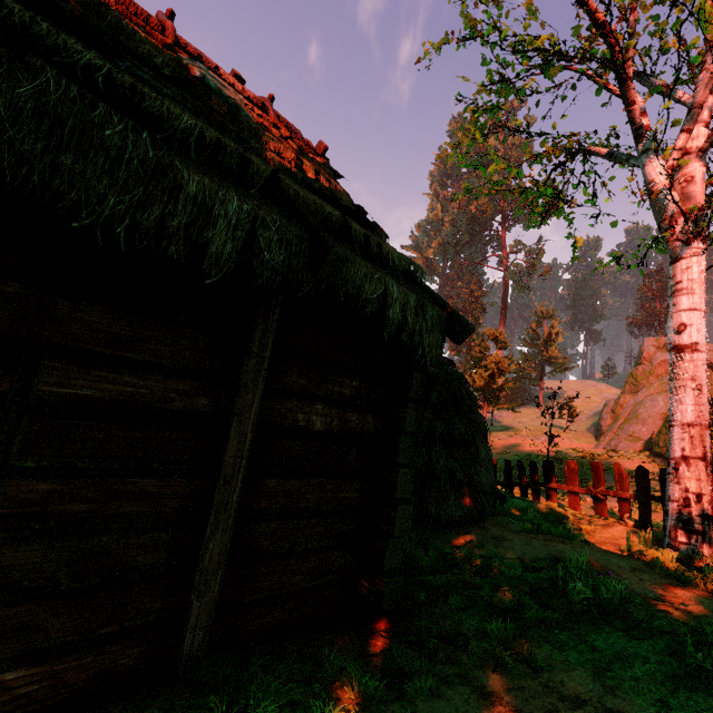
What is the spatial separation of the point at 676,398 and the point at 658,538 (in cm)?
267

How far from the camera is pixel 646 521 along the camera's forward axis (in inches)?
295

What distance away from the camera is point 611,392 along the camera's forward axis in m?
60.3

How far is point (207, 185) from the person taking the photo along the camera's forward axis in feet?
7.96

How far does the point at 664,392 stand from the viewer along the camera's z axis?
3005cm

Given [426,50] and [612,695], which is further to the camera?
[426,50]

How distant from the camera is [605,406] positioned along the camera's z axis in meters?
36.1

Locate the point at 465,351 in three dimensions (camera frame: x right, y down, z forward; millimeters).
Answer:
(18919, -873, 62094)

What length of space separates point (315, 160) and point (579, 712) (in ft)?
22.9

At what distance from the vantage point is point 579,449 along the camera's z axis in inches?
1158

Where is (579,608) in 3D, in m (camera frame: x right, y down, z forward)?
(2.20, 2.48, 3.51)

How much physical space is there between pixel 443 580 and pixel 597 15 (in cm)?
1037

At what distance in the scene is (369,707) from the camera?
2.68 metres

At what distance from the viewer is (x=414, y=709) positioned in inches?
106

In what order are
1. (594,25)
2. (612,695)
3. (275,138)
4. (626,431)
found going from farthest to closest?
(626,431), (594,25), (275,138), (612,695)

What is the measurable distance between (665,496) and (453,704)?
250 inches

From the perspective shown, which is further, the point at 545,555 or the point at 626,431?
the point at 626,431

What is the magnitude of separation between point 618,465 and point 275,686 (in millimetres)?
8547

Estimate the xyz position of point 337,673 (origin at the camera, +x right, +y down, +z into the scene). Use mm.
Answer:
(-163, 2645, 2975)

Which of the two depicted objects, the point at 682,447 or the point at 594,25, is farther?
the point at 594,25

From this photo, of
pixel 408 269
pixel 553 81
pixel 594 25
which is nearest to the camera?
pixel 408 269

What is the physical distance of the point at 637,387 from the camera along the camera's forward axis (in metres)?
35.2

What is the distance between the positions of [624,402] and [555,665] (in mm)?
39357
